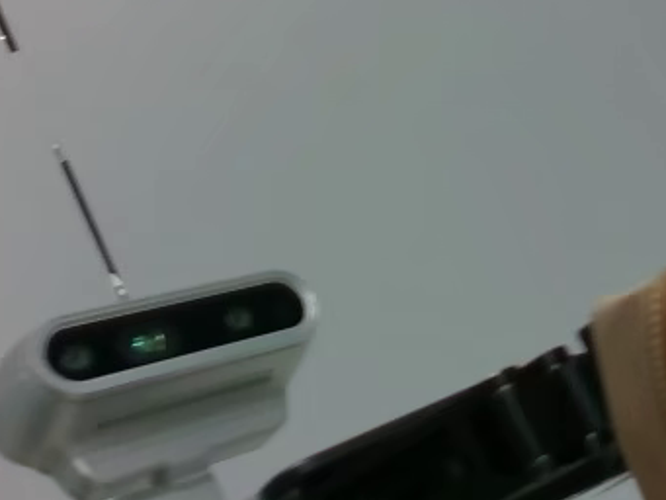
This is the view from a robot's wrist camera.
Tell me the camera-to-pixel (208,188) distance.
0.75 metres

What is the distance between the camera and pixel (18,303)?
0.73 metres

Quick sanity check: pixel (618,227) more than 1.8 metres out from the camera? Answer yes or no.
no

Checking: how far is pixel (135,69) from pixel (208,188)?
0.08 metres

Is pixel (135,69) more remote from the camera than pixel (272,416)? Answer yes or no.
yes

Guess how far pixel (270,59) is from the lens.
0.75 metres

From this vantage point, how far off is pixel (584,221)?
0.80 metres

